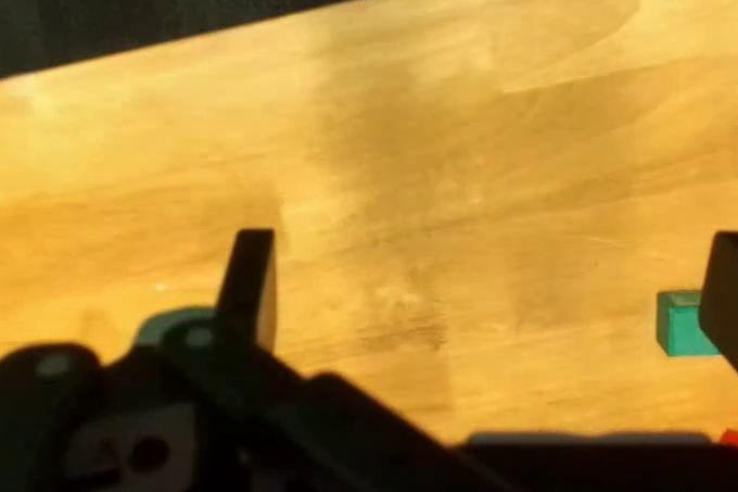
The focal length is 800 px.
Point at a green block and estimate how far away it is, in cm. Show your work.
Pixel: (682, 340)
Edges: (686, 291), (688, 355)
Apparent span = √((688 − 686)² + (355 − 291)²) = 64 px
Real span ≈ 4.0 cm
Distance = focal length × real span / apparent span = 800 × 4.0 / 64 = 50.0 cm
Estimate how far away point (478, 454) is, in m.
0.096
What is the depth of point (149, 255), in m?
0.502
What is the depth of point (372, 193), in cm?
48.2
